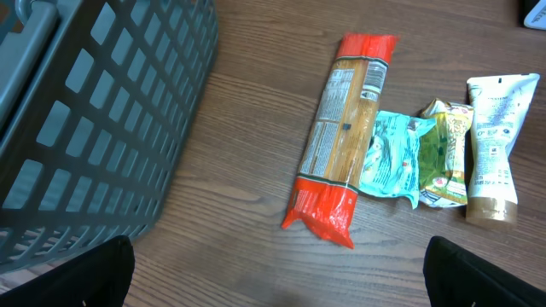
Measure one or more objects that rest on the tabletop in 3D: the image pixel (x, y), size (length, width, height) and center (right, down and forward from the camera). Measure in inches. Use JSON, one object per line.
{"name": "spaghetti pasta package", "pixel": [323, 196], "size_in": [11.1, 3.1, 1.9], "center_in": [3.6, -1.2, 14.5]}
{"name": "green yellow snack packet", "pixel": [441, 154], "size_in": [5.2, 2.1, 2.2], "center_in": [8.2, 0.1, 13.7]}
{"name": "blue snack packet", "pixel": [391, 167], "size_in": [4.5, 2.6, 1.8], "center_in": [6.1, 0.2, 14.0]}
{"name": "white cosmetic tube", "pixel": [501, 104], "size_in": [8.3, 2.5, 2.0], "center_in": [11.0, -0.4, 13.8]}

